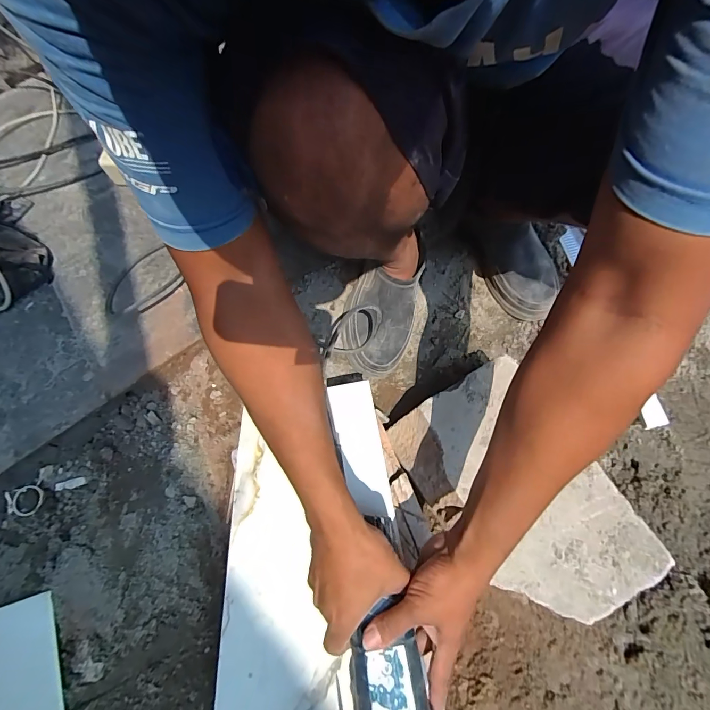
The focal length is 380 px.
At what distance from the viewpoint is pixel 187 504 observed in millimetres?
523

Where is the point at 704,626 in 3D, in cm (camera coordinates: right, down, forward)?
(43.1, 33.5, 47.5)

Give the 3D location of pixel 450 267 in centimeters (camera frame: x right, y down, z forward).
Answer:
(16.1, -14.8, 65.4)

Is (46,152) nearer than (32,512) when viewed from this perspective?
No

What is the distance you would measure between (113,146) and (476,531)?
0.383 metres

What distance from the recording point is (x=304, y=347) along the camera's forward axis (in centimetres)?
34.2

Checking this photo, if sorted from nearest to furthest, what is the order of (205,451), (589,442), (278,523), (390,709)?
(589,442)
(390,709)
(278,523)
(205,451)

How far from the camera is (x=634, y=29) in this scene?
0.322 metres

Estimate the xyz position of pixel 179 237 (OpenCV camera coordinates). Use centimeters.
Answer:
(-12.7, -8.5, 27.9)

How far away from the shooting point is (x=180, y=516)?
0.519 metres

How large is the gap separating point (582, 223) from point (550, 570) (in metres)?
0.378

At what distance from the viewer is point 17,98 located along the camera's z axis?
2.849 ft

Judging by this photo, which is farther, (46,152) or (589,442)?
(46,152)

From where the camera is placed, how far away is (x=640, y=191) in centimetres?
20.1

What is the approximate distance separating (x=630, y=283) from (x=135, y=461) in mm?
630

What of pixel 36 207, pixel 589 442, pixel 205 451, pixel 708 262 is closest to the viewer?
pixel 708 262

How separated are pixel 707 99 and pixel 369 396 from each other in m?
0.397

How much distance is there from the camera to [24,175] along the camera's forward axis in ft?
2.525

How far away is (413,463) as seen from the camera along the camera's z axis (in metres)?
0.516

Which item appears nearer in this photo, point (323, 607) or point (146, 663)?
point (323, 607)

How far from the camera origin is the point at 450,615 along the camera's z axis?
0.323m

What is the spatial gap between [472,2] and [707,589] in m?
0.655

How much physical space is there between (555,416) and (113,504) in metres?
0.575
